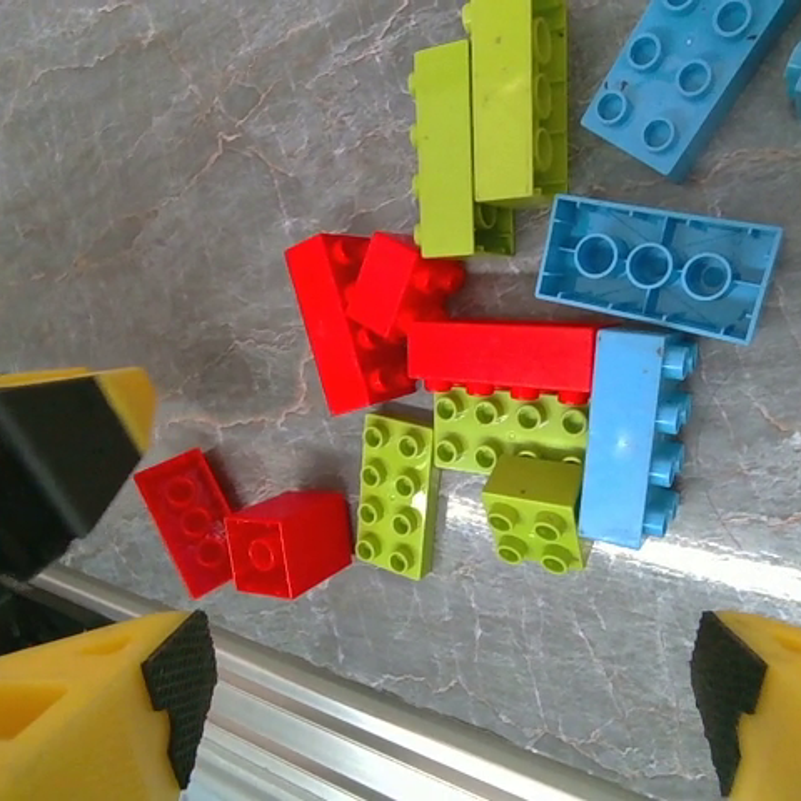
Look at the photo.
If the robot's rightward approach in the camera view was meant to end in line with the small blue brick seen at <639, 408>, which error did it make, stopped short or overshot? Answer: stopped short
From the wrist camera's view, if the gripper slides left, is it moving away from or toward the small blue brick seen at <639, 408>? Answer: away from
